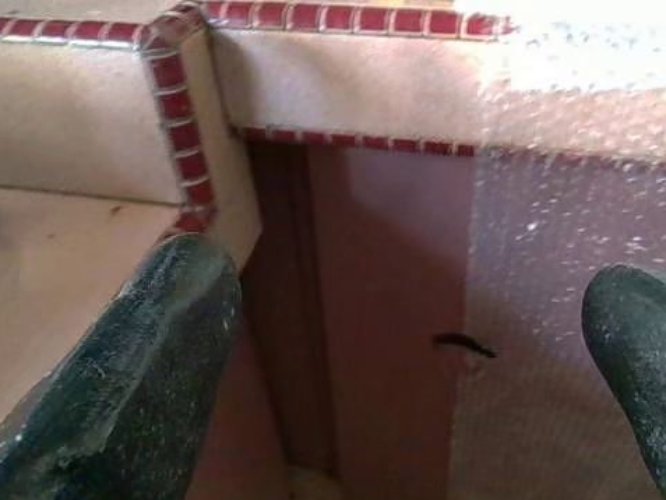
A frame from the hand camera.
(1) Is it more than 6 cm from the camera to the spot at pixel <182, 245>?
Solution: Yes.
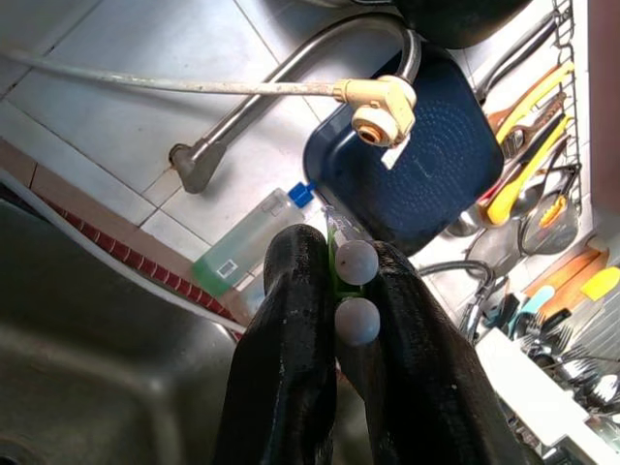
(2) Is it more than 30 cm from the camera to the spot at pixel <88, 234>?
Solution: Yes.
